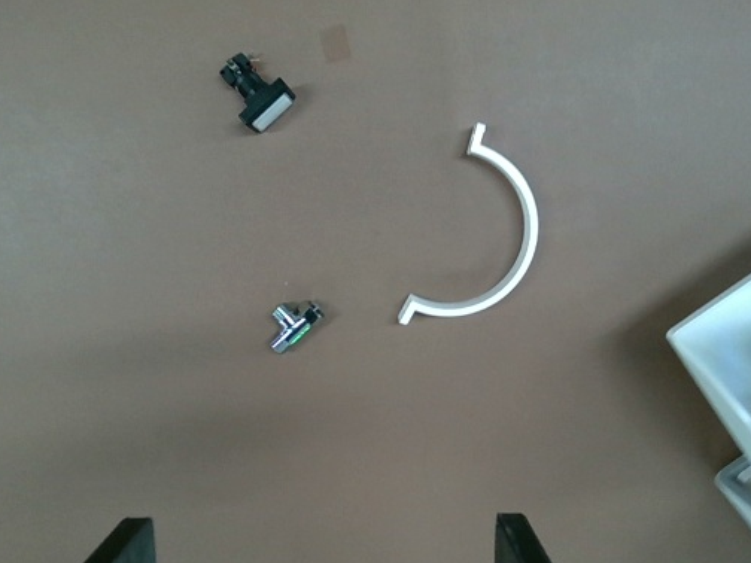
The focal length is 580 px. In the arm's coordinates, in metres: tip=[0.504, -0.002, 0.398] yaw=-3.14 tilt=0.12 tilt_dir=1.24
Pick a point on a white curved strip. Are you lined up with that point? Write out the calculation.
White curved strip: at (414, 304)
Going straight down, the gripper lands at: (370, 292)
Gap right in the picture ~ 0.042 m
Gap up in the picture ~ -0.009 m
Picture right, in the arm's axes = (cos(yaw), sin(yaw)) = (cos(-3.14), sin(-3.14)) = (-1.000, -0.002)
Picture up, in the arm's axes = (-sin(yaw), cos(yaw)) = (0.002, -1.000)
Move = gap right * picture right + gap up * picture up = 0.042 * (-1.000, -0.002) + (-0.009) * (0.002, -1.000) = (-0.042, 0.009) m
Goal = tip + move = (0.504, -0.002) + (-0.042, 0.009) = (0.462, 0.007) m
Length of the move = sqrt((-0.042)**2 + 0.009**2) = 0.043 m
Lined up (within 0.02 m)? 0.043 >= 0.02, so no
